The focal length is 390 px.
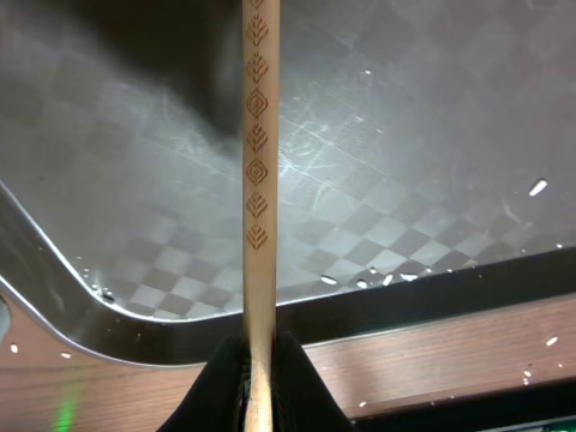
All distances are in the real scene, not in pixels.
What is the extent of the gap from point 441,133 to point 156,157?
0.282 feet

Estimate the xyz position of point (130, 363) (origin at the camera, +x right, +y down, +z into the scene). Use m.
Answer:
(-0.067, 0.062, 0.158)

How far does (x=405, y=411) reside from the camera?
27.1 centimetres

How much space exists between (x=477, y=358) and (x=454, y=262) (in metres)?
0.10

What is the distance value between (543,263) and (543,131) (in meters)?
0.07

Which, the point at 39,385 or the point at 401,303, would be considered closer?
the point at 401,303

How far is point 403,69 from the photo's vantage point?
107 mm

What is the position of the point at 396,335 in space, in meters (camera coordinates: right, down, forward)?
(0.054, 0.060, 0.202)

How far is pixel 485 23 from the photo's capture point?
0.10 m

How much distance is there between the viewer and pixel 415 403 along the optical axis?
264mm

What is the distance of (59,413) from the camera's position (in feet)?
0.71

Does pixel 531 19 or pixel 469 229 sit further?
pixel 469 229

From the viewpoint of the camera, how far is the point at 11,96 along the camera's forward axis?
3.73 inches

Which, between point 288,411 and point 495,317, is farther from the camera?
point 495,317

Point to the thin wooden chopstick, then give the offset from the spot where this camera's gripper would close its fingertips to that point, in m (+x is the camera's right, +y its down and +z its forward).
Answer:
(259,180), offset (0.004, -0.041, -0.016)

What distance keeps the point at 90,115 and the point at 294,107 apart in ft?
0.18

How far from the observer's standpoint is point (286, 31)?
96 millimetres

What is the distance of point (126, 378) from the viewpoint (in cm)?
19.8
